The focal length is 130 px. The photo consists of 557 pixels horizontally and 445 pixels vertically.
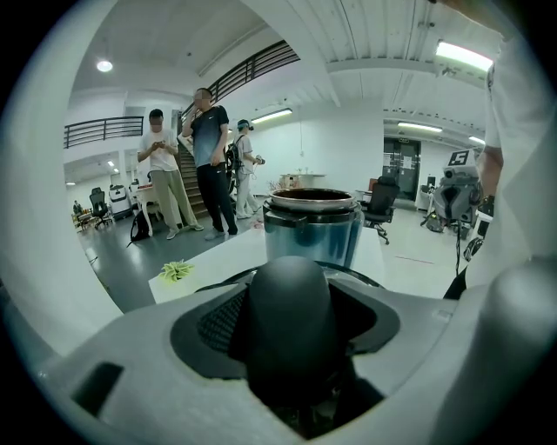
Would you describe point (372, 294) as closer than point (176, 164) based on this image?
Yes

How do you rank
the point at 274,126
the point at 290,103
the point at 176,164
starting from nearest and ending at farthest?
1. the point at 176,164
2. the point at 290,103
3. the point at 274,126

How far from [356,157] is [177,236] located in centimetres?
371.1

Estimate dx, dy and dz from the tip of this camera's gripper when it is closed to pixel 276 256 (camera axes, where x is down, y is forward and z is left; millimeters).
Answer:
(32, 194, 23)

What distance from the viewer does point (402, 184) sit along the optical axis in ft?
13.007

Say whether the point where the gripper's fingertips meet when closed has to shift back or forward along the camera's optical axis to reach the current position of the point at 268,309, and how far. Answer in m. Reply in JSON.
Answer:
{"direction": "back", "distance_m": 0.029}

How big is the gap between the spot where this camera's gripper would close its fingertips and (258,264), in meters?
0.310

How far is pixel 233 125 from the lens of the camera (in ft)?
12.287

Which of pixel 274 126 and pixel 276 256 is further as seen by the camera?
pixel 274 126

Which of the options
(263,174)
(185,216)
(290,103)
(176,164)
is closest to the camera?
(176,164)

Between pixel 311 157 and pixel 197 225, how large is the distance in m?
2.915

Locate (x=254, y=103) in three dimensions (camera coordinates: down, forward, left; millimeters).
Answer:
(-2895, 2565, 697)

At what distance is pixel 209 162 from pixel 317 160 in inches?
102.82

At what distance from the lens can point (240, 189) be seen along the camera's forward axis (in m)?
2.092

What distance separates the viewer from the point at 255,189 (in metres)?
4.337

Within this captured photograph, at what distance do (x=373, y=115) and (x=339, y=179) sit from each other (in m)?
1.690

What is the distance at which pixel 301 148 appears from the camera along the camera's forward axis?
3.133 meters

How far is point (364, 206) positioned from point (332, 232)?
2.628 metres

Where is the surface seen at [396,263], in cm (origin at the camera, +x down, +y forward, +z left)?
(56.9, 137.1, -149.9)

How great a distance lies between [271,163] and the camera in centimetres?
373.7

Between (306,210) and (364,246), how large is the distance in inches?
15.81

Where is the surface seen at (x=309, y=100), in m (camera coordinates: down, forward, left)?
(-2.880, 2.443, -0.631)

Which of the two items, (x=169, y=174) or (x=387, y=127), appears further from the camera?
(x=387, y=127)

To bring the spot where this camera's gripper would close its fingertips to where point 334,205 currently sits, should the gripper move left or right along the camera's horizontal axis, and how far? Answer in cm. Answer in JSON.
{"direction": "right", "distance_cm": 8.9}

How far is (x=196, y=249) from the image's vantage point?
1336mm

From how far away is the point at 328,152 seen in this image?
9.305ft

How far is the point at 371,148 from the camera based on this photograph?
7.659 ft
